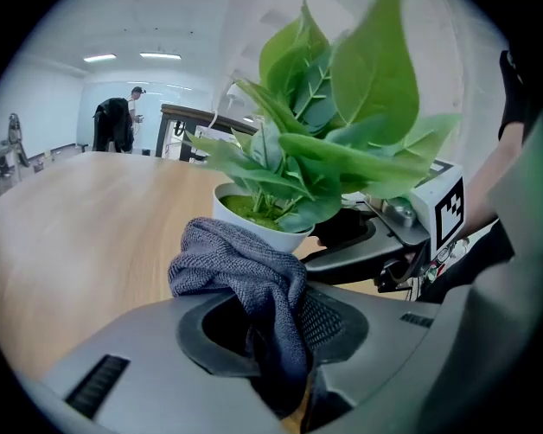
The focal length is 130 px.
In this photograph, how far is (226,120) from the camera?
59.2cm

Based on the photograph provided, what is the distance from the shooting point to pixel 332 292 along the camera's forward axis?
73 millimetres

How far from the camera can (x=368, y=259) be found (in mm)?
89

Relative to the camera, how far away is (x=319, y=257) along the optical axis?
0.103 m

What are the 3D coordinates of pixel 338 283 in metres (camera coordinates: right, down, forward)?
(0.056, 0.055, 0.096)

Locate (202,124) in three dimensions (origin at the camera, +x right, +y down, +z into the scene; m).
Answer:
(-0.358, -0.489, 0.552)

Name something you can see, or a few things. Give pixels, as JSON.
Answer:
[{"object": "grey cloth", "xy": [245, 265]}]

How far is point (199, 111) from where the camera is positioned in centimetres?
51.3

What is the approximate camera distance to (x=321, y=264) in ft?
0.322

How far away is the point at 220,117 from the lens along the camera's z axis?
0.573 meters

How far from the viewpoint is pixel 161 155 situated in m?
0.559
